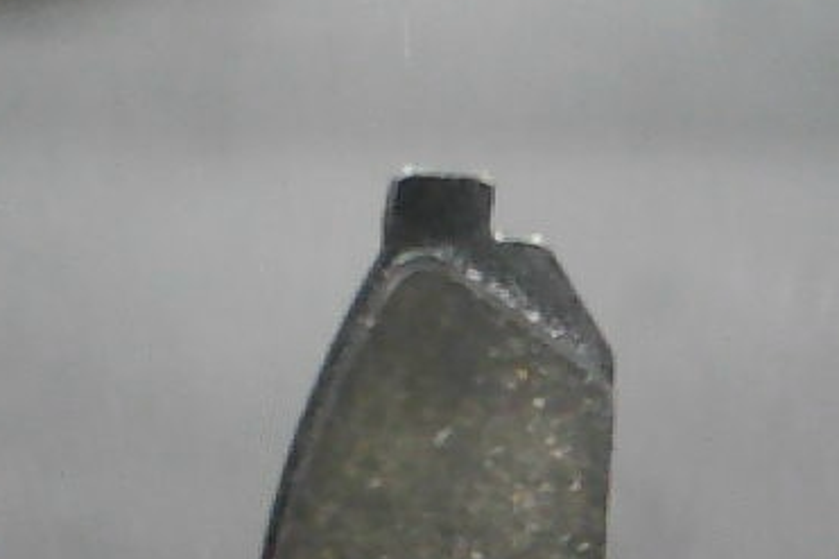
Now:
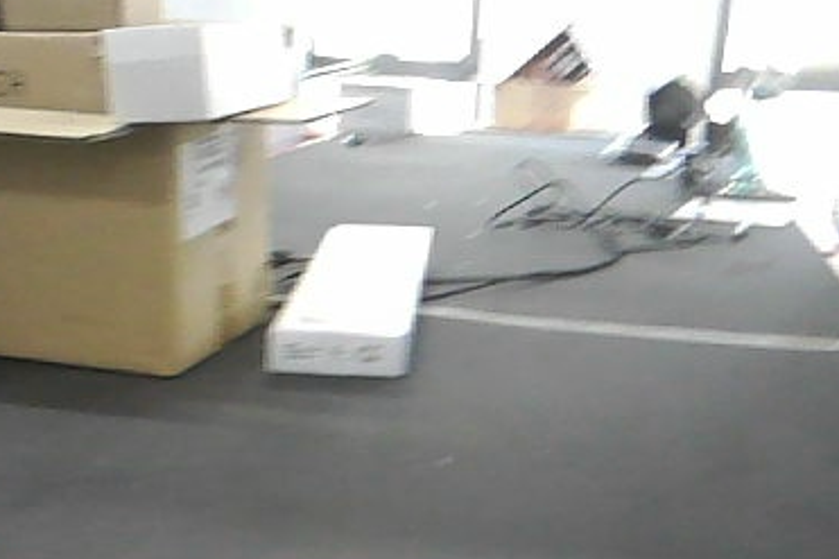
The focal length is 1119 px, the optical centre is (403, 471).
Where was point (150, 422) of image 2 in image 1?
[49, 9]
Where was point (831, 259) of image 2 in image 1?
out of view
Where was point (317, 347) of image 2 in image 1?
out of view
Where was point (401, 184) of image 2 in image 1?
out of view
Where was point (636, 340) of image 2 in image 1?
out of view
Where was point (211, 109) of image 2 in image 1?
out of view
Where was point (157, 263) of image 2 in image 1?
out of view
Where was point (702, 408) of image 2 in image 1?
out of view
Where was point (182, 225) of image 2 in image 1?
out of view
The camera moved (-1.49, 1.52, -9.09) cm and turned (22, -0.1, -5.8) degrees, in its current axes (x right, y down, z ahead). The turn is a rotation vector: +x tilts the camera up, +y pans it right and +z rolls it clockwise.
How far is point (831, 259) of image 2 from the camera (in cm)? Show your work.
In image 1: out of view, so can't triangulate
Depth by eye ≈ 179.8 cm
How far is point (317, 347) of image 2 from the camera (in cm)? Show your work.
In image 1: out of view, so can't triangulate
Depth by eye ≈ 113.9 cm
